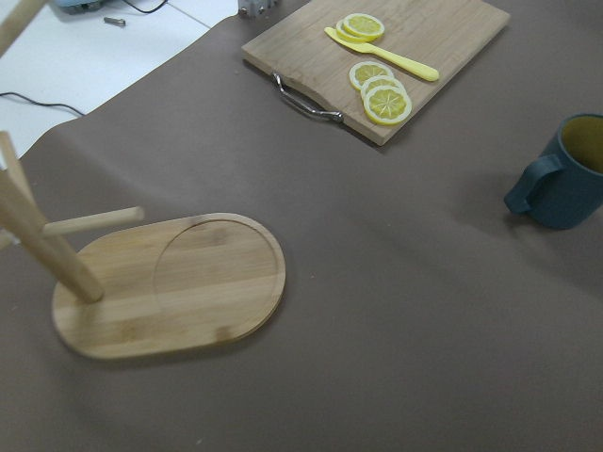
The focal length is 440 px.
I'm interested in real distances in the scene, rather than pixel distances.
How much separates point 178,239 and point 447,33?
1.535 feet

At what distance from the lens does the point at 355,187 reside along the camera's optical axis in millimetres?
494

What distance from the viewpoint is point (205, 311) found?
408 mm

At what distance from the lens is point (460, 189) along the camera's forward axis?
49.7 centimetres

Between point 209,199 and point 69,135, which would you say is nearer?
point 209,199

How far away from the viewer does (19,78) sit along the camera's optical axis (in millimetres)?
716

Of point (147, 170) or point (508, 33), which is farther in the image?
point (508, 33)

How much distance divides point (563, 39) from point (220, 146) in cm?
53.1

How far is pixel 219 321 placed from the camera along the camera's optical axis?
0.403 m

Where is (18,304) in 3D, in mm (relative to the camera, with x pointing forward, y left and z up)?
(415, 269, -72)

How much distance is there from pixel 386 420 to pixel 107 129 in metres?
0.445

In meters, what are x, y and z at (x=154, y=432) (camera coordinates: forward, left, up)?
(0.361, 0.122, -0.169)

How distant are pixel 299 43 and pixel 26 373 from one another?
0.493 meters

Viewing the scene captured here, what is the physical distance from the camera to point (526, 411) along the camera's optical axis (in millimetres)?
376

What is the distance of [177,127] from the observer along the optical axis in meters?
0.533

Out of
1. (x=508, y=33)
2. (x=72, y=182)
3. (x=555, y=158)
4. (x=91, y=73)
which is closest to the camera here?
(x=555, y=158)

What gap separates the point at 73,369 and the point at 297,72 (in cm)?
42.0

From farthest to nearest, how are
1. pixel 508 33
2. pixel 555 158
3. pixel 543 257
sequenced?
pixel 508 33 > pixel 543 257 > pixel 555 158

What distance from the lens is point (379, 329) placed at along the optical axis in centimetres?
41.1

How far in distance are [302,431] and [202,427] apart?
8.4cm

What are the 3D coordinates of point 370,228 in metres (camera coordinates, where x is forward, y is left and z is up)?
(0.468, -0.073, 0.000)

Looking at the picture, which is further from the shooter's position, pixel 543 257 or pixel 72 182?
pixel 72 182

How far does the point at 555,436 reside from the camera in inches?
14.43
